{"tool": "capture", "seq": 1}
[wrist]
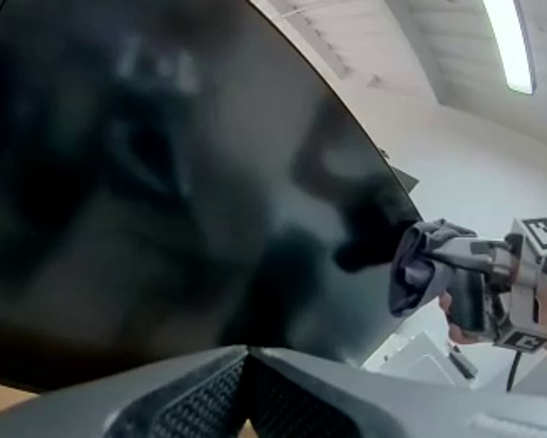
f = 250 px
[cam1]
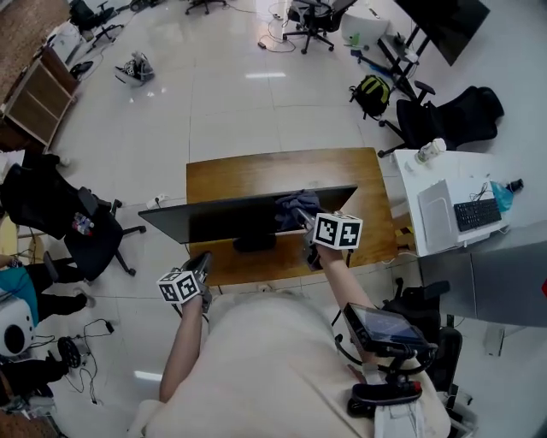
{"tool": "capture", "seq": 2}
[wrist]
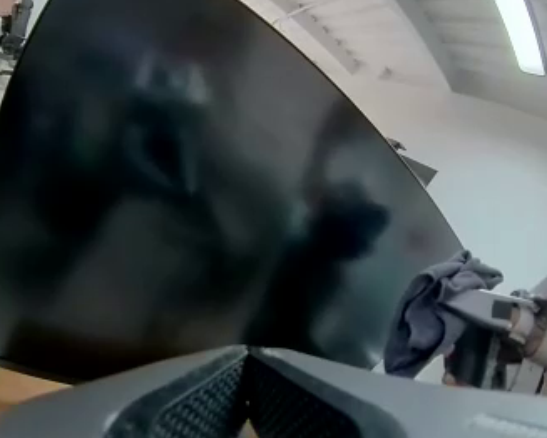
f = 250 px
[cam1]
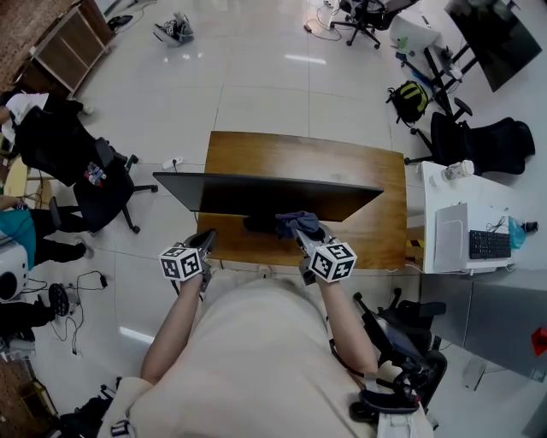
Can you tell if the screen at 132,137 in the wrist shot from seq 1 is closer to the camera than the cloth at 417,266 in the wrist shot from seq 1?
yes
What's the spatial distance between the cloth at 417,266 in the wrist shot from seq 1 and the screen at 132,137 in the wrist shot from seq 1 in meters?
0.315 meters
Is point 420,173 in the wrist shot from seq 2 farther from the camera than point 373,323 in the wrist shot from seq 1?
yes
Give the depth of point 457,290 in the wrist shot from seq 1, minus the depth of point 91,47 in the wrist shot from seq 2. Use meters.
0.182 meters
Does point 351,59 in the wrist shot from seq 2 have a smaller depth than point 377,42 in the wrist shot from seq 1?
no
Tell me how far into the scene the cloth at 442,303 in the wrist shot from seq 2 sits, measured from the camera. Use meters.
0.234 meters
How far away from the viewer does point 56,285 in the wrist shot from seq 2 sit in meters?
0.134 meters
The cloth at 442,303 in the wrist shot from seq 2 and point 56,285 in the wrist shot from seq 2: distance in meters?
0.342 meters
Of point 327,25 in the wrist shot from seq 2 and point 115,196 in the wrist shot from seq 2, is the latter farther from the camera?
no
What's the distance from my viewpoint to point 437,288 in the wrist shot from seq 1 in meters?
0.283 meters
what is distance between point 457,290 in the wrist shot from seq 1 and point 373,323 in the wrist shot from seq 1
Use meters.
0.125 meters
